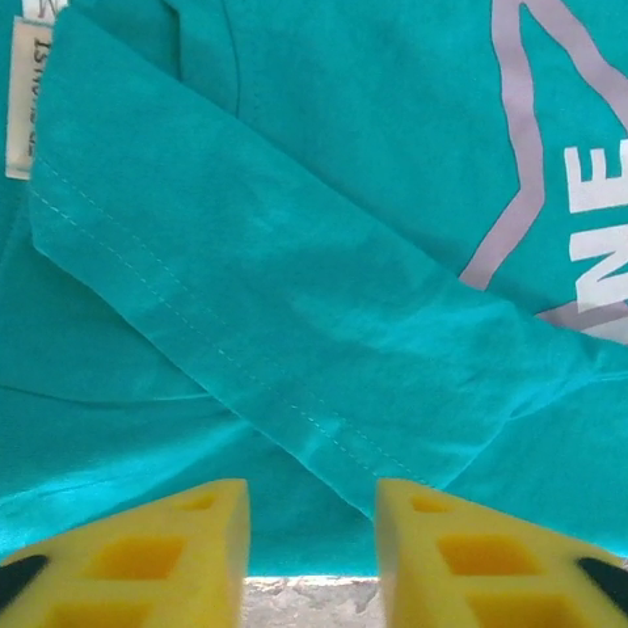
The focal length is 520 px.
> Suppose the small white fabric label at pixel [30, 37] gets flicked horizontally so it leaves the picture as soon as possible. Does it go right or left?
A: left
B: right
A: left
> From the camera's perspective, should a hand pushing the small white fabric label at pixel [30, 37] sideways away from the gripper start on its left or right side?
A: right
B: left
A: right
